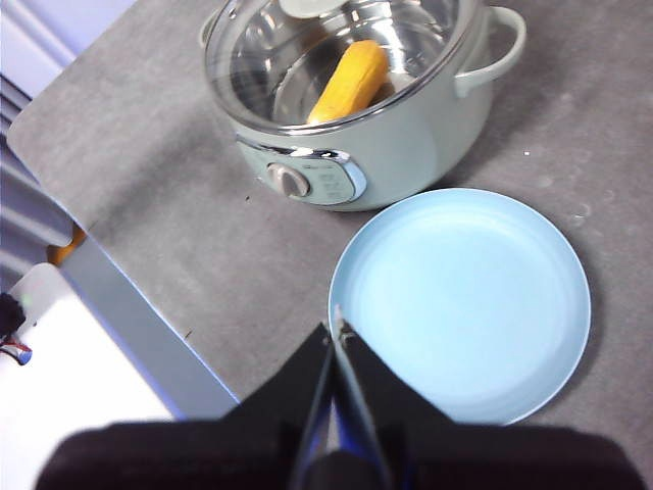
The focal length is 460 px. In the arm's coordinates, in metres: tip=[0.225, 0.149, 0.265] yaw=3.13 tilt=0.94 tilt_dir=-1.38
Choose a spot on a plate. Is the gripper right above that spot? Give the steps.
Plate: at (459, 307)
Where the gripper would land: (423, 446)
Gap right in the image ≈ 0.040 m
Gap up in the image ≈ 0.102 m
Image right, in the arm's axes = (cos(yaw), sin(yaw)) = (cos(3.13), sin(3.13)) = (-1.000, 0.012)
Image up, in the arm's axes = (-sin(yaw), cos(yaw)) = (-0.012, -1.000)
Move = gap right × image right + gap up × image up = 0.040 × (-1.000, 0.012) + 0.102 × (-0.012, -1.000) = (-0.041, -0.102) m
Target = tip + move = (0.225, 0.149) + (-0.041, -0.102) = (0.184, 0.047) m
Distance to move = √((-0.041)² + (-0.102)²) = 0.110 m
Lined up (within 0.02 m)? 0.110 ≥ 0.02, so no
